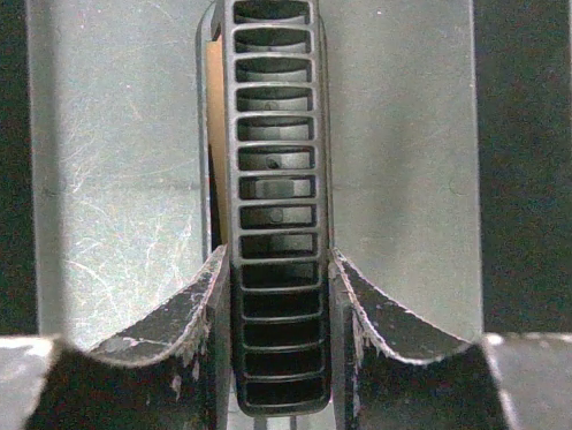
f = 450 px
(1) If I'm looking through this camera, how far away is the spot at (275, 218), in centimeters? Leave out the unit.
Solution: 12.7
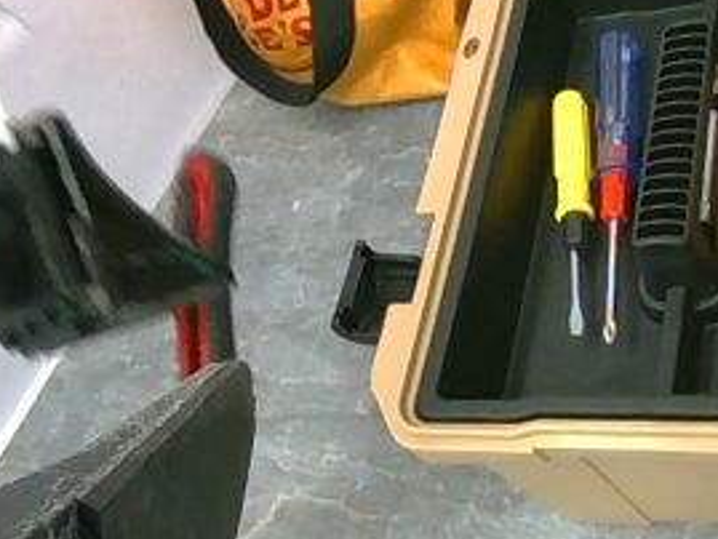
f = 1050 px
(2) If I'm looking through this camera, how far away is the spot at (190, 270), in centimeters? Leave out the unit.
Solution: 53.5
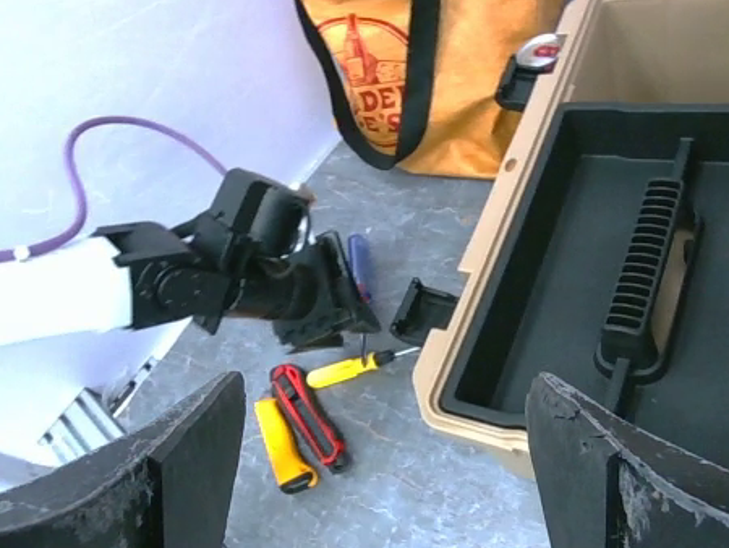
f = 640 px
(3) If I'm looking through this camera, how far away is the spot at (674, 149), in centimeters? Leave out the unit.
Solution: 49.5
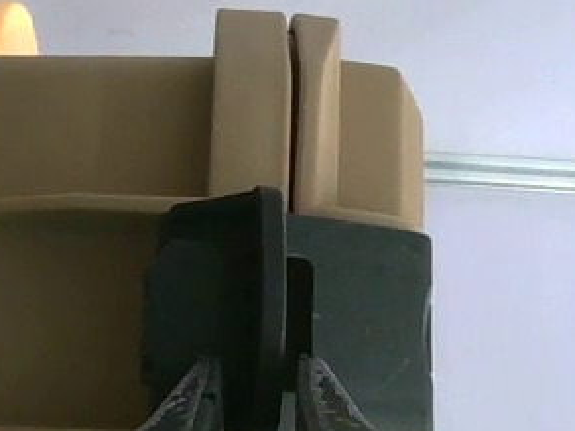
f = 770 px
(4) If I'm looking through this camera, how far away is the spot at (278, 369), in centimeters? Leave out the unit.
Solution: 15.4
